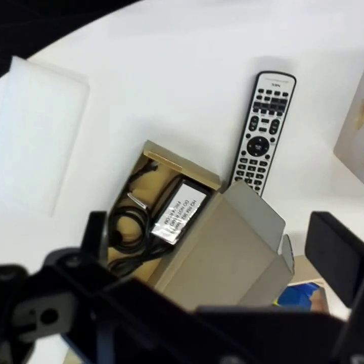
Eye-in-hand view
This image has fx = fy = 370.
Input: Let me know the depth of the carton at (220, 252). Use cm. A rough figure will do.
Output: 52cm
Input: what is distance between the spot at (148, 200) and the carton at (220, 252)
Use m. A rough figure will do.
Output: 0.13m
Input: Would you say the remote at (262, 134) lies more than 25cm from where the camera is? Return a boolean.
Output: true
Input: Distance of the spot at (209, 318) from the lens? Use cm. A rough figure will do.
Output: 9cm
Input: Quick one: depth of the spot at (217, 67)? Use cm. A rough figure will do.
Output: 50cm
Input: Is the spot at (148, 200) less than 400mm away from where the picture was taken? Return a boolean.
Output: false
